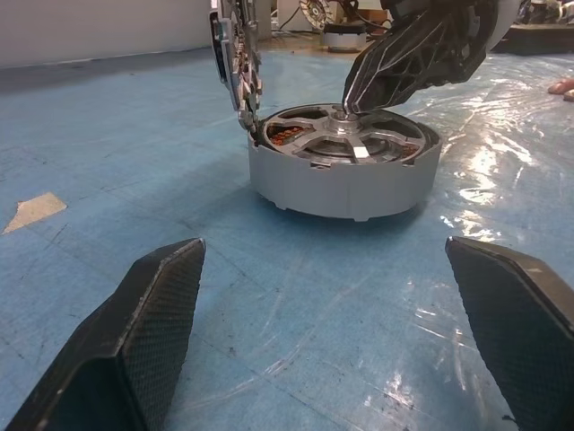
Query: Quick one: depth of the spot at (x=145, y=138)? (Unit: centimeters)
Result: 27.2cm
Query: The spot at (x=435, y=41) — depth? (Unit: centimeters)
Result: 16.1cm
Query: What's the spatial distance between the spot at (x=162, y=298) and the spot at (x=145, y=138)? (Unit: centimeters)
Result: 23.0cm
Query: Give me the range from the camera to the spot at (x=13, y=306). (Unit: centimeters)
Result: 11.9cm
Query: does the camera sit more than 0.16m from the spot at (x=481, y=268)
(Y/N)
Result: N
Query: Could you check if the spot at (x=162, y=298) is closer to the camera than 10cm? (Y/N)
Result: Y
